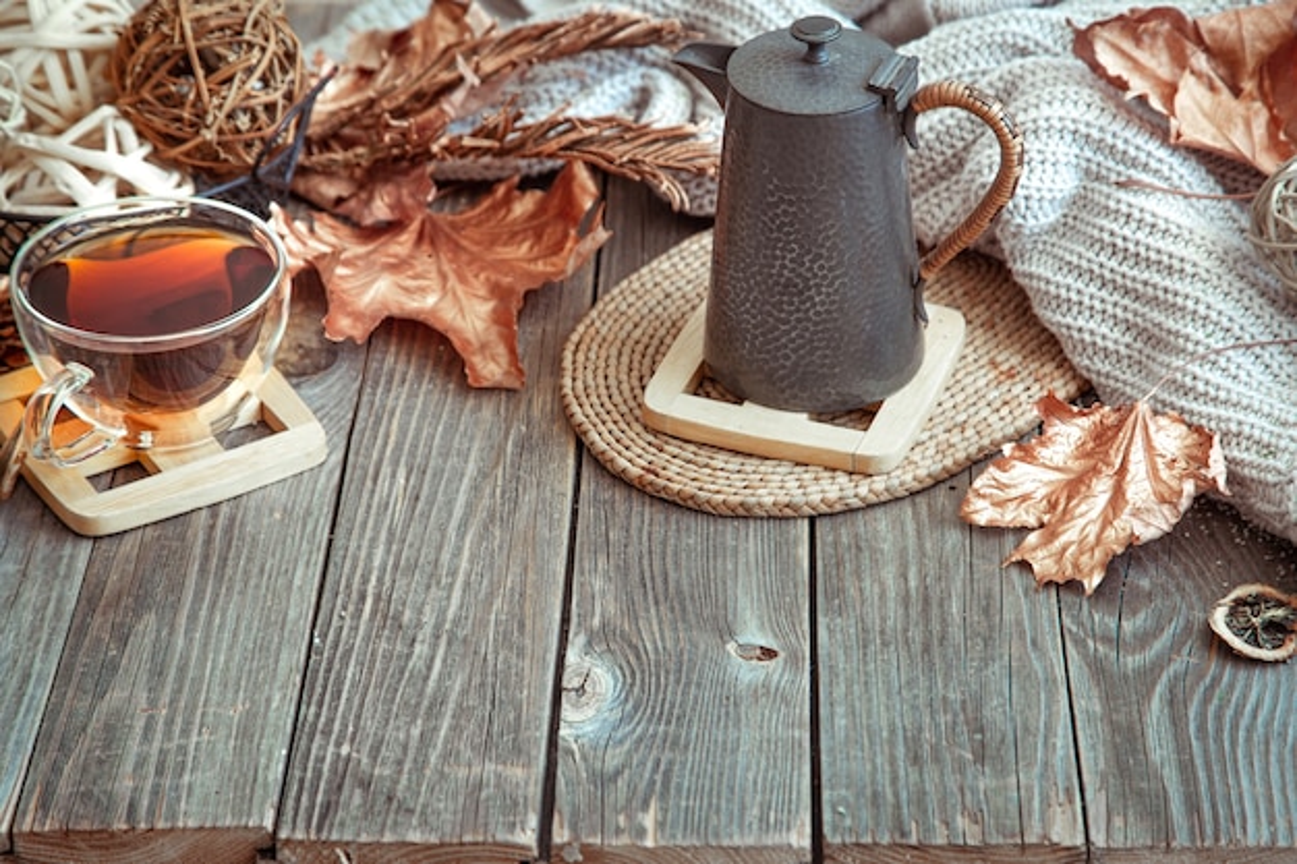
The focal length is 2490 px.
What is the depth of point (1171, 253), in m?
1.01
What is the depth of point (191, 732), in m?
0.91
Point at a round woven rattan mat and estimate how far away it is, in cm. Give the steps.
Pixel: (790, 485)
Endpoints: (566, 402), (1084, 386)
Apparent size = √((1084 − 566)² + (402 − 386)²) = 518 px
Real size ≈ 21.4 cm
Depth = focal length × real size / apparent size = 2490 × 21.4 / 518 = 102.9 cm
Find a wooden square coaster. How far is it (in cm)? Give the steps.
Pixel: (802, 427)
Endpoints: (645, 411), (939, 398)
Apparent size = √((939 − 645)² + (411 − 398)²) = 294 px
Real size ≈ 11.8 cm
Depth = focal length × real size / apparent size = 2490 × 11.8 / 294 = 99.9 cm
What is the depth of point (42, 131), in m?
1.07
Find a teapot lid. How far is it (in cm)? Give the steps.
Pixel: (821, 69)
Endpoints: (726, 67), (916, 73)
Apparent size = √((916 − 726)² + (73 − 67)²) = 190 px
Real size ≈ 7.1 cm
Depth = focal length × real size / apparent size = 2490 × 7.1 / 190 = 93.0 cm
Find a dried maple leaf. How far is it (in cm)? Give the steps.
Pixel: (452, 264)
Endpoints: (295, 268), (606, 239)
Apparent size = √((606 − 295)² + (268 − 239)²) = 312 px
Real size ≈ 13.5 cm
Depth = focal length × real size / apparent size = 2490 × 13.5 / 312 = 107.7 cm
